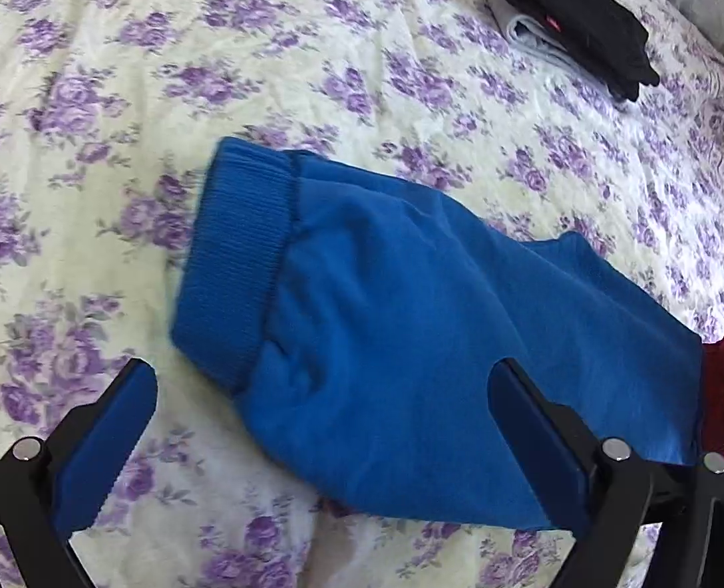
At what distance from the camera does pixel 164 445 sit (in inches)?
5.65

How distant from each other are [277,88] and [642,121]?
553 millimetres

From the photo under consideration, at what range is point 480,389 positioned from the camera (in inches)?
7.50

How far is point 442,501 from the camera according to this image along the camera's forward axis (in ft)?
0.540

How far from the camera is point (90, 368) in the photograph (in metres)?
0.139

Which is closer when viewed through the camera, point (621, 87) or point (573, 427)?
point (573, 427)

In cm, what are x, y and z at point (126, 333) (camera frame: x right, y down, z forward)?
(-9.8, 1.9, 15.1)

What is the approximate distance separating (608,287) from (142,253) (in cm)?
30.9

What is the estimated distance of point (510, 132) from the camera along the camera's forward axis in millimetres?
324

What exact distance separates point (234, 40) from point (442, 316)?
0.234 meters

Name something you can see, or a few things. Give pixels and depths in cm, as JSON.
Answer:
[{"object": "purple-flowered quilted bedspread", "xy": [61, 92], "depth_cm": 18.1}]

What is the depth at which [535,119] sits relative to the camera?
0.348 metres

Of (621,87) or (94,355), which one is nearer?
(94,355)

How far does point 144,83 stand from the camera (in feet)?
0.669

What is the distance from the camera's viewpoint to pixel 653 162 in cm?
43.0

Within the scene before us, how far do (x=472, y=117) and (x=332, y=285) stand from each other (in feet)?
0.781

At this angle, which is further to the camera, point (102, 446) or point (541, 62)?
point (541, 62)

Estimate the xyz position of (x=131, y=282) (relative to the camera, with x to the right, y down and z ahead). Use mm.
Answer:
(-101, -3, 160)
